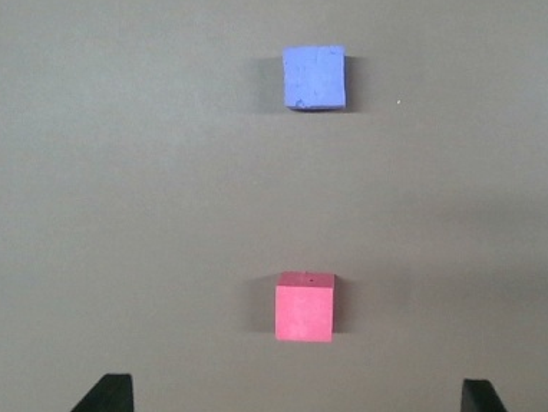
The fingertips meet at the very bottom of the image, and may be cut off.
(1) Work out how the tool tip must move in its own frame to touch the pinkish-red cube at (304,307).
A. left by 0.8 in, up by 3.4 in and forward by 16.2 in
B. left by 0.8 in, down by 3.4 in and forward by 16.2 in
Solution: B. left by 0.8 in, down by 3.4 in and forward by 16.2 in
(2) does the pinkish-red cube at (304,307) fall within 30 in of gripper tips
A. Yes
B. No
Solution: A. Yes
